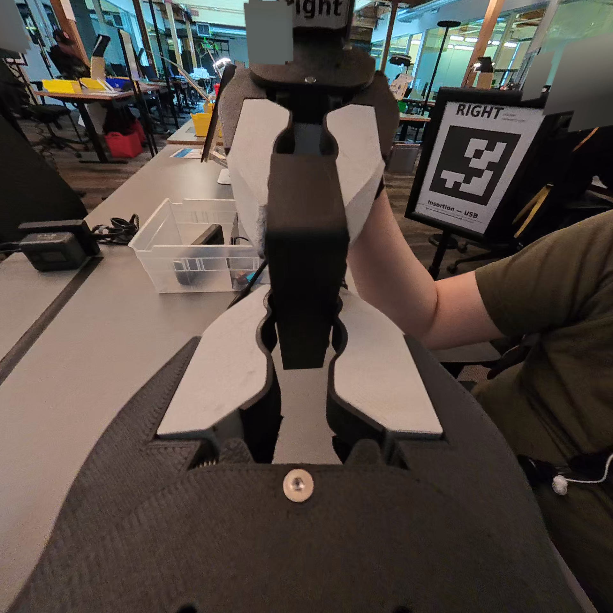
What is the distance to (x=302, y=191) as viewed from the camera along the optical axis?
3.20 inches

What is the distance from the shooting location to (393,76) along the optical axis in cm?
476.4

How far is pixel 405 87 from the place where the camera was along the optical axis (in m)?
4.250

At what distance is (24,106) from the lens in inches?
123.18

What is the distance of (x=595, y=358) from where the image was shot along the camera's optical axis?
0.922 ft

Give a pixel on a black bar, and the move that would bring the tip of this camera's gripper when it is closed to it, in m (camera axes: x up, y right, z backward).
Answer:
(305, 265), offset (0.004, 0.000, 0.063)

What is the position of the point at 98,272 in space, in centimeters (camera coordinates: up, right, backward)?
(6.6, -40.7, -50.3)

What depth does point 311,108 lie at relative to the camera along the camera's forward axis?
149 millimetres

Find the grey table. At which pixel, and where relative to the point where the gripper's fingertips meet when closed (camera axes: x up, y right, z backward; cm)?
[99, 348], offset (-6.9, -29.6, -22.5)

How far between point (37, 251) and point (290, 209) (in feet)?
2.056

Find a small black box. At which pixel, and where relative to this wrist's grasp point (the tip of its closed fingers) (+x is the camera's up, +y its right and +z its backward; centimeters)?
[53, 253], offset (8.8, -47.1, -33.4)

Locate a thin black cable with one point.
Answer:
(248, 290)

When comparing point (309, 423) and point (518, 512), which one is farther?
point (309, 423)

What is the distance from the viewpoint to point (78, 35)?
161.48 inches

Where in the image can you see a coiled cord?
(116, 227)

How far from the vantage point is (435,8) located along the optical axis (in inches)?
189.50

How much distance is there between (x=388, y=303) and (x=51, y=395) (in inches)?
17.14

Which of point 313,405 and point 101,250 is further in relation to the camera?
point 101,250

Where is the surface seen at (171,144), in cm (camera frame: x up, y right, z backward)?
(96.4, -80.2, -153.3)

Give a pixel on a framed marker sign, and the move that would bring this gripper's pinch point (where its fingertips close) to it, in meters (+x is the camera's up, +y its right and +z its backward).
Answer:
(471, 166), offset (0.332, 0.400, -0.481)

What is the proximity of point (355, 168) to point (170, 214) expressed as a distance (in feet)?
1.788

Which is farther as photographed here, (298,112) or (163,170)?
(163,170)

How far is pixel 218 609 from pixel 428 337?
39.4 centimetres
